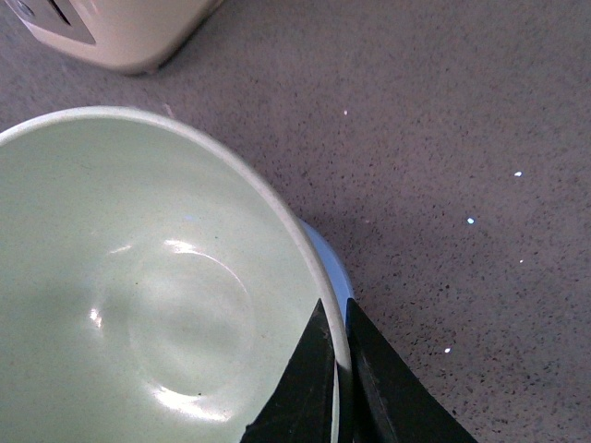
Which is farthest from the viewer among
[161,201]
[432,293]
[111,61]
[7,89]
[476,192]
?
[7,89]

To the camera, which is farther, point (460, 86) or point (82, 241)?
point (460, 86)

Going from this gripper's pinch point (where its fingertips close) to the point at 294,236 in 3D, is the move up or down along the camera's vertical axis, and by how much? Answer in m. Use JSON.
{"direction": "up", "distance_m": 0.020}

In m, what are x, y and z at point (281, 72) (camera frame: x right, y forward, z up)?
(-0.013, 0.327, 0.137)

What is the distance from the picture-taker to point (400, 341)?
9.22 inches

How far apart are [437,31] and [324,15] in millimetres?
106

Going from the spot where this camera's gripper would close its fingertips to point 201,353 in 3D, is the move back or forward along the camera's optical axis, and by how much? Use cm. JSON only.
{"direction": "forward", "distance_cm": 3.9}

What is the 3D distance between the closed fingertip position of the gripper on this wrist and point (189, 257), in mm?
63

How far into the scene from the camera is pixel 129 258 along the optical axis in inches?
5.65

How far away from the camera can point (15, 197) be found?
11.5cm

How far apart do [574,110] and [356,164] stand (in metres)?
0.18

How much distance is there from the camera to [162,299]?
5.61 inches

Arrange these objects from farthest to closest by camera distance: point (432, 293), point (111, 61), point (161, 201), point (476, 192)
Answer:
point (111, 61)
point (476, 192)
point (432, 293)
point (161, 201)

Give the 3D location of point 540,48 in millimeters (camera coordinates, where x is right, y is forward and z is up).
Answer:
(214, 319, 156)

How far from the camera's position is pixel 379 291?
0.811 ft

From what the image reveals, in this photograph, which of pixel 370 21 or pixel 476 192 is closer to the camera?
pixel 476 192

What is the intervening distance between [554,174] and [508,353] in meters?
0.14

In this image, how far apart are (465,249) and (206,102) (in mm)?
241

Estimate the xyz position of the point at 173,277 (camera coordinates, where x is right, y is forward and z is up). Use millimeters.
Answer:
(-47, 141, -20)

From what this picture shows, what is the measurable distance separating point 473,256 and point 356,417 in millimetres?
208

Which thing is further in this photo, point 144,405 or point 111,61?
point 111,61

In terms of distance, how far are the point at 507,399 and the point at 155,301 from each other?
211mm

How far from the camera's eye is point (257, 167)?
0.29 meters

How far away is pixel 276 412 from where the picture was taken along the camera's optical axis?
0.205ft

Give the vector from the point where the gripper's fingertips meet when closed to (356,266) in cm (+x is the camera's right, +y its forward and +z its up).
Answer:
(3.4, 15.5, -0.5)

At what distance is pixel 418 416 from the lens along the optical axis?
62 mm

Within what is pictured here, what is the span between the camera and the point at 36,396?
0.13m
